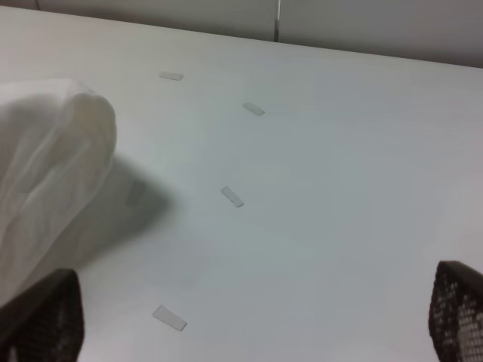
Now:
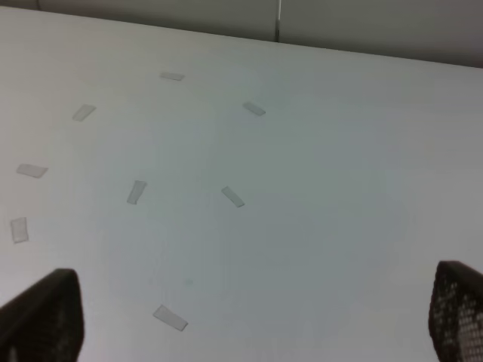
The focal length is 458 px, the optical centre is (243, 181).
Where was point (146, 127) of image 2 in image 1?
[145, 127]
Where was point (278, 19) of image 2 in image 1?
[277, 18]
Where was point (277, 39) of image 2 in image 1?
[276, 39]
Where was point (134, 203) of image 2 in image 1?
[134, 203]
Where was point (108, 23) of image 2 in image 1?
[107, 22]
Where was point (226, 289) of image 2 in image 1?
[225, 289]
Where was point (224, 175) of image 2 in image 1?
[223, 175]
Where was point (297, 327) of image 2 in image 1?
[297, 327]
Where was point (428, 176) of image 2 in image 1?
[427, 176]
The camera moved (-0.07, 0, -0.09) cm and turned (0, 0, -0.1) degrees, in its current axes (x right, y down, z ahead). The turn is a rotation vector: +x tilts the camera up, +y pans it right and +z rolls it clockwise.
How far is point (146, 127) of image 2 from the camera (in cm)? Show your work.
Same point in image 1: (145, 127)
Lens distortion: small
With the camera's turn undone = (145, 127) rotated by (0, 0, 0.1) degrees = (145, 127)
Parallax in x = 145 - 146 = -1 px, too small to triangulate
Depth by eye ~ 56.1 cm
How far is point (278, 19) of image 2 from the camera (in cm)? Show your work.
Same point in image 1: (277, 18)
Lens distortion: small
With the camera's turn undone = (277, 18) rotated by (0, 0, 0.1) degrees = (277, 18)
Parallax in x = 277 - 278 = -1 px, too small to triangulate
Depth by eye ~ 68.5 cm
